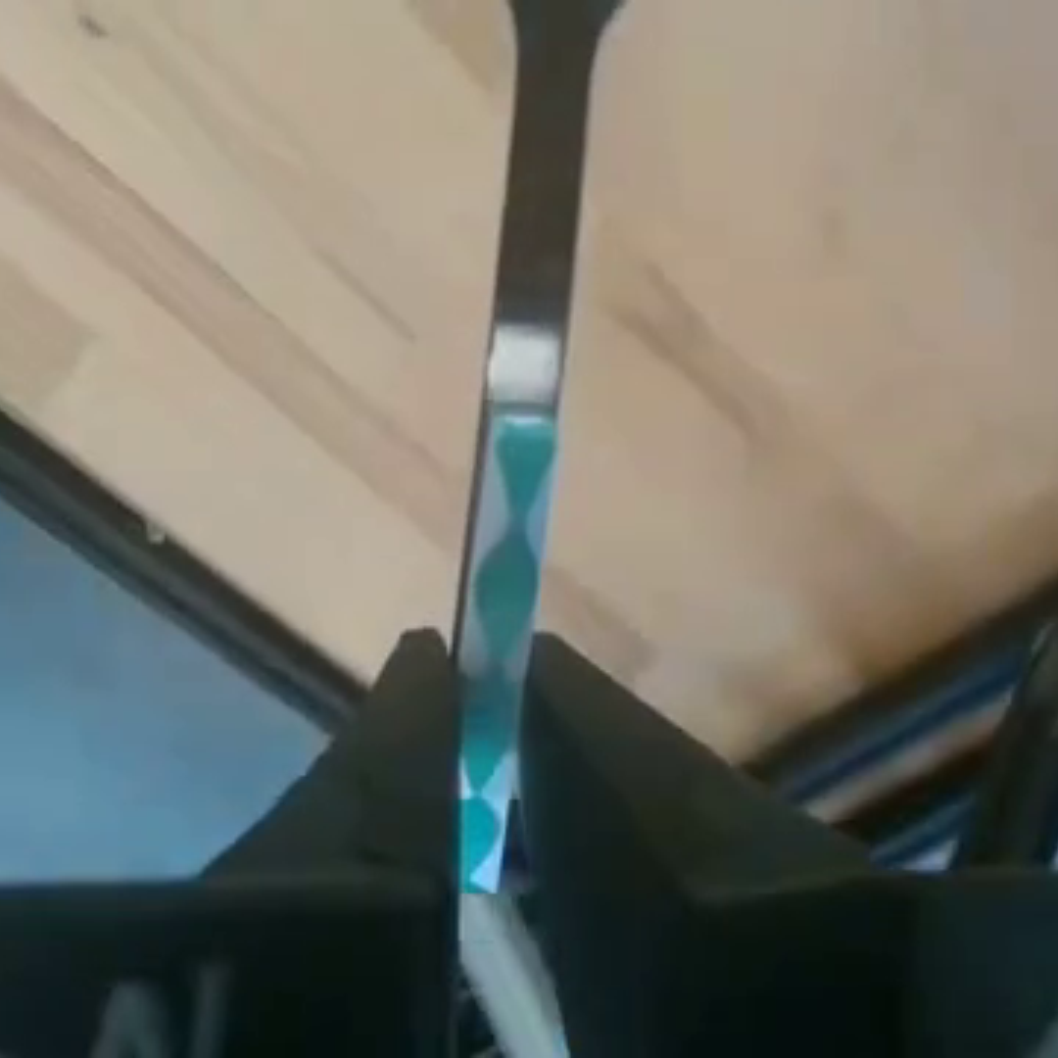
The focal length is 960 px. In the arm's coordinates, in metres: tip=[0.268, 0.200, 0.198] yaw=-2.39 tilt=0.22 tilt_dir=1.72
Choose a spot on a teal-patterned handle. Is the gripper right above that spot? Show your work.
Teal-patterned handle: pixel (501, 689)
Where the gripper would land: (521, 244)
Gap right in the picture ≈ 0.000 m
Gap up in the picture ≈ 0.009 m (measured parallel to the ground, though from here the point appears below the landing spot)
Picture right, in the arm's axes = (cos(yaw), sin(yaw)) = (cos(-2.39), sin(-2.39)) = (-0.731, -0.683)
Picture up, in the arm's axes = (-sin(yaw), cos(yaw)) = (0.683, -0.731)
Move = gap right * picture right + gap up * picture up = 0.000 * (-0.731, -0.683) + 0.009 * (0.683, -0.731) = (0.006, -0.007) m
New position = tip + move = (0.268, 0.200) + (0.006, -0.007) = (0.274, 0.193) m
Distance to move = sqrt(0.006^2 + (-0.007)^2) = 0.009 m
Lined up (within 0.02 m)? 0.009 < 0.02, so yes
